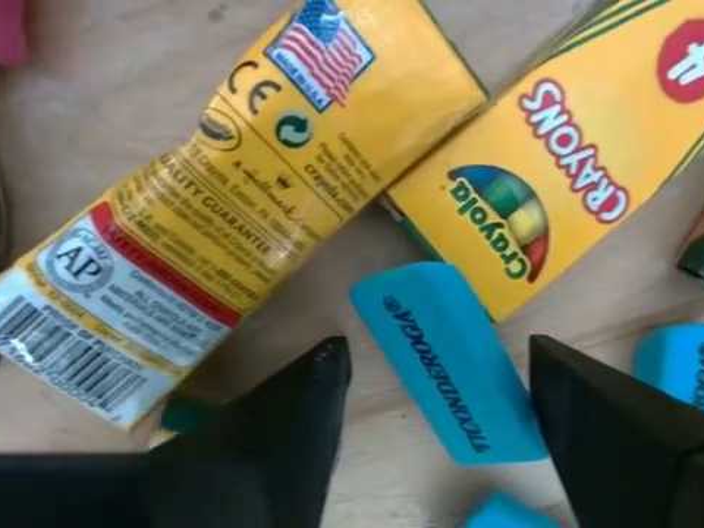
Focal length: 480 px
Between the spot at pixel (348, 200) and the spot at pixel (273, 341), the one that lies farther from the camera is the spot at pixel (273, 341).
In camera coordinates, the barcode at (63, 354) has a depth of 9.0cm.
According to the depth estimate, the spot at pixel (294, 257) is 8.8cm from the camera.
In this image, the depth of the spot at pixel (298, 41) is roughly 7.8cm.
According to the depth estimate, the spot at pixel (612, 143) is 8.6cm from the camera.
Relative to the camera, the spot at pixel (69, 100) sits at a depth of 9.5cm.
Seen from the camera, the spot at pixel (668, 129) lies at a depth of 8.5cm.
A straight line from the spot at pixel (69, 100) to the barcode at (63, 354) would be 4.8cm long.
